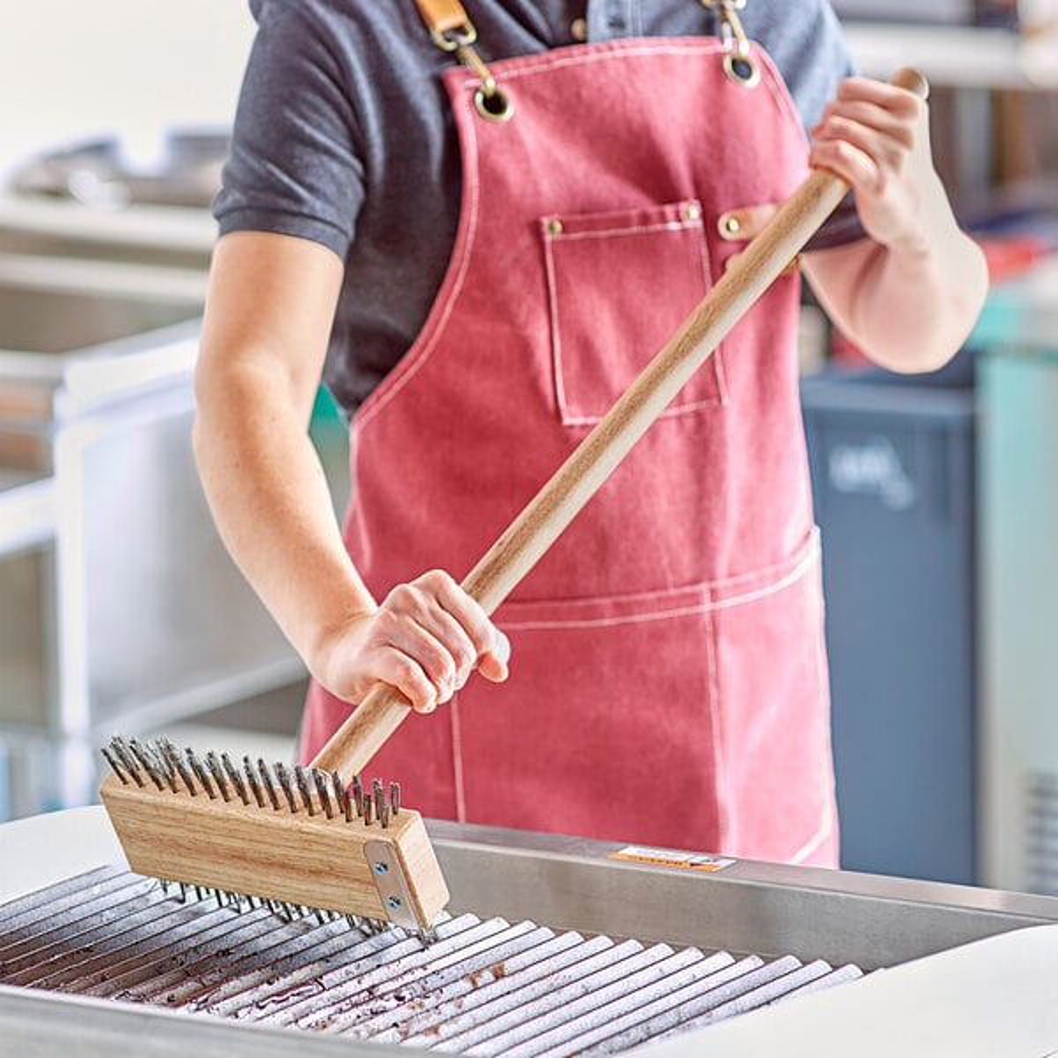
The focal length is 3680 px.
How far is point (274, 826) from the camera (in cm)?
210.6
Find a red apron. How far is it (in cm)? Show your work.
Pixel: (683, 512)
Edges: (591, 46), (626, 836)
Apparent size = sqrt((626 - 591)**2 + (836 - 46)**2) = 791 px
Real size ~ 55.7 cm
Depth = focal length * real size / apparent size = 3680 * 55.7 / 791 = 259.1 cm
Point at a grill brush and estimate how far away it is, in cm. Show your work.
Pixel: (320, 803)
Edges: (214, 887), (919, 76)
Apparent size = sqrt((919 - 214)**2 + (887 - 76)**2) = 1075 px
Real size ~ 62.9 cm
Depth = focal length * real size / apparent size = 3680 * 62.9 / 1075 = 215.3 cm
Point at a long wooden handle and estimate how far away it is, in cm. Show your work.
Pixel: (614, 434)
Edges: (328, 767), (921, 74)
Apparent size = sqrt((921 - 328)**2 + (767 - 74)**2) = 912 px
Real size ~ 56.7 cm
Depth = focal length * real size / apparent size = 3680 * 56.7 / 912 = 228.8 cm
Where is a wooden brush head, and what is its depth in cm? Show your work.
Pixel: (277, 838)
Edges: (101, 796), (443, 880)
Apparent size = sqrt((443 - 101)**2 + (880 - 796)**2) = 352 px
Real size ~ 20.3 cm
Depth = focal length * real size / apparent size = 3680 * 20.3 / 352 = 212.2 cm
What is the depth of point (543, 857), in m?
2.181
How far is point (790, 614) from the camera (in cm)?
266.1
